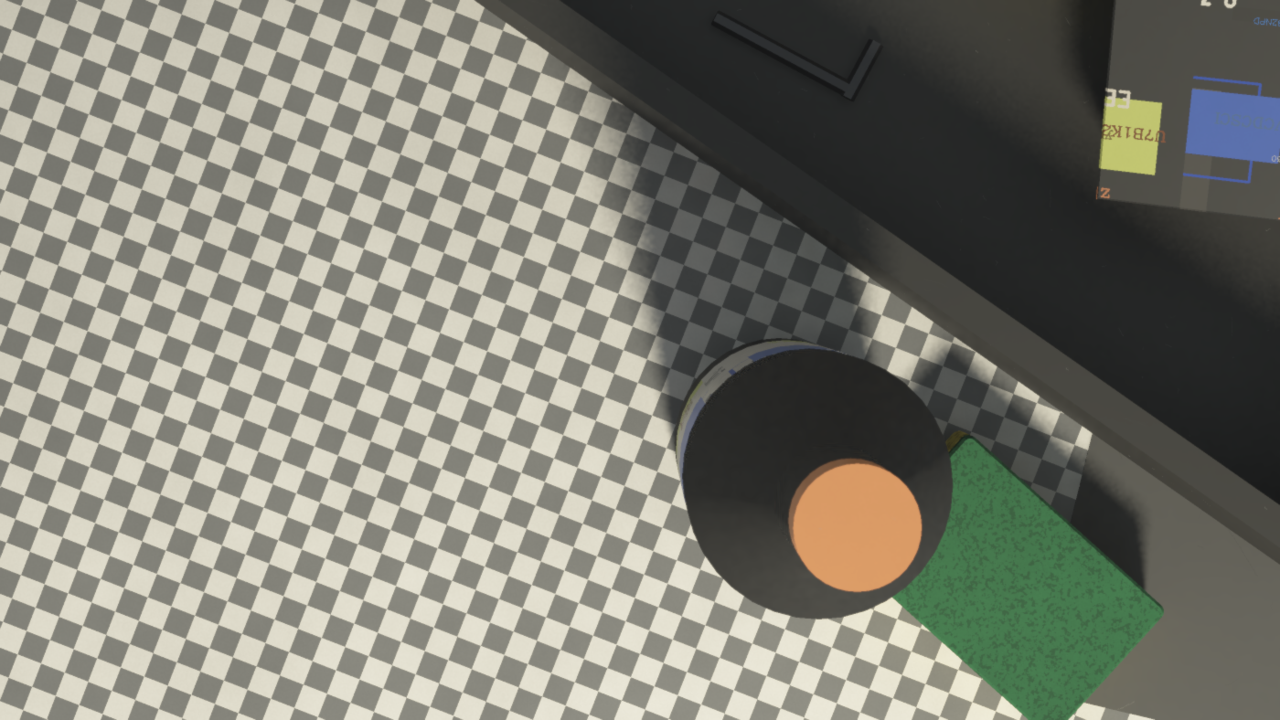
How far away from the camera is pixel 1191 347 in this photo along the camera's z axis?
83.7 centimetres

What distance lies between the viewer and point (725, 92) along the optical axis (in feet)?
2.737

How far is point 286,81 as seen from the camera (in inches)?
32.98

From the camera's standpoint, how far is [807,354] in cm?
65.4

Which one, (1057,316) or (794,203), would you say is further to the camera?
(1057,316)

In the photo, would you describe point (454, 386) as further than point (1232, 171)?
Yes

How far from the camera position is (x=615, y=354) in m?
0.841

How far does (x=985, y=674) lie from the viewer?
2.671ft

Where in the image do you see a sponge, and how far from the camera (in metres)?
[1025,592], 0.813 metres

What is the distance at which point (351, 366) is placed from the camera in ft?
2.759

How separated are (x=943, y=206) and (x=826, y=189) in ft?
0.284

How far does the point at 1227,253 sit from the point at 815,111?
0.158 metres

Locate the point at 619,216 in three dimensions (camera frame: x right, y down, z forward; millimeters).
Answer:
(-7, -52, 839)

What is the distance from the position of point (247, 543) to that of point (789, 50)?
0.265 m

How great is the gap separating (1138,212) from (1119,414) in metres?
0.102

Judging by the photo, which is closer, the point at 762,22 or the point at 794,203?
the point at 794,203

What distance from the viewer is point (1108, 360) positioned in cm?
83.7

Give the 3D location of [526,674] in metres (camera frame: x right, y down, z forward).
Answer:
(-0.042, 0.115, 0.844)
